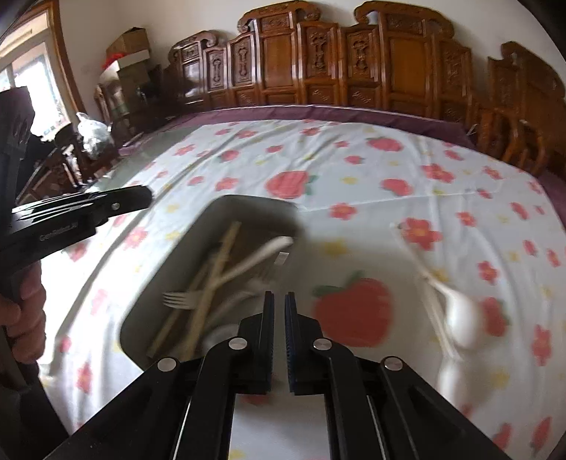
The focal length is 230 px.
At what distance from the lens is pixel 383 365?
0.061 metres

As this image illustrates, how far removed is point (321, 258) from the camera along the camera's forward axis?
24.9cm

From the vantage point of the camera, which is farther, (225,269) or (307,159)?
(307,159)

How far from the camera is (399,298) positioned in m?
0.199

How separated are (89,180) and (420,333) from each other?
1695 millimetres

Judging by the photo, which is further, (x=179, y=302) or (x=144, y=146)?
(x=144, y=146)

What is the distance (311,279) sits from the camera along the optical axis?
0.759 feet

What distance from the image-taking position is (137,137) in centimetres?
126.1

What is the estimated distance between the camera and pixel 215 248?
0.275 m

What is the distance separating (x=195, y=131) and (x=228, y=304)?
66.9cm

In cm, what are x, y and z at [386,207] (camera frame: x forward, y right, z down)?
(29.2, 14.3, -3.3)

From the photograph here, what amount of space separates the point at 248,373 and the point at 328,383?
2.6cm

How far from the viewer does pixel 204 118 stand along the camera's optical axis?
1.223 m

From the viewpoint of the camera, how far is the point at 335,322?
19.4cm

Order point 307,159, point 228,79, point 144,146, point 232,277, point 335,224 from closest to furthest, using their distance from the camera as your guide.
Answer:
point 232,277 → point 335,224 → point 307,159 → point 144,146 → point 228,79

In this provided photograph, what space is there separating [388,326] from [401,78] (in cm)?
115.3

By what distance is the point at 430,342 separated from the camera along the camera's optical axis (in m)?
0.159

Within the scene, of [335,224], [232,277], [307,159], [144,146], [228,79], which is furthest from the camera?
[228,79]

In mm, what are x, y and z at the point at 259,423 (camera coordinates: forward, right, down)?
(135, -18, 157)

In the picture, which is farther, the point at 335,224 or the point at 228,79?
the point at 228,79

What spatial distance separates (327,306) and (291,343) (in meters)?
0.138

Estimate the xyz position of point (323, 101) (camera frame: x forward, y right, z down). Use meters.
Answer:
(1.072, 0.220, -0.691)

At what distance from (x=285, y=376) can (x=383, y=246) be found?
0.176 meters
